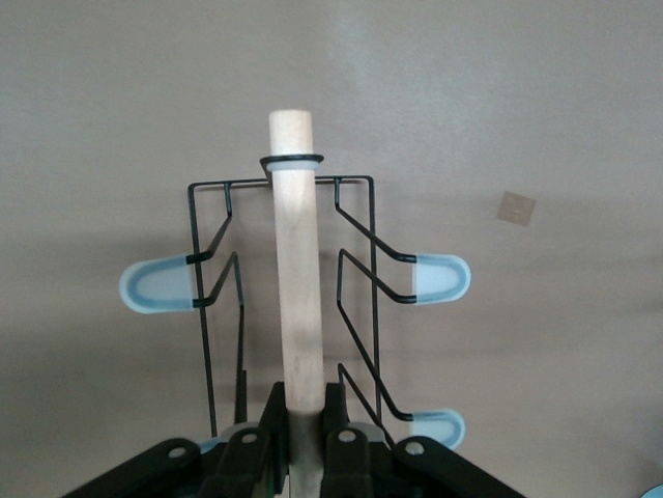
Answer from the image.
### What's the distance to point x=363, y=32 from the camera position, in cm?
In this image, the depth of point x=363, y=32 is roughly 29.5 centimeters.

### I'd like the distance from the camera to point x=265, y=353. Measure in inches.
From the viewpoint of this photo, point x=265, y=353 is 13.2 inches away.

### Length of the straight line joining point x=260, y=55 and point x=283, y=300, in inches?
Point x=260, y=55 and point x=283, y=300 sit about 9.0 inches from each other.

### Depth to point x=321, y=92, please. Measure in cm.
The estimated depth of point x=321, y=92 from the camera is 30.1 centimeters.

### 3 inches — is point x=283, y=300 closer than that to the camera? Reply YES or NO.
NO.

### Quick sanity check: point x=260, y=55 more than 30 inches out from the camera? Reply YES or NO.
NO.

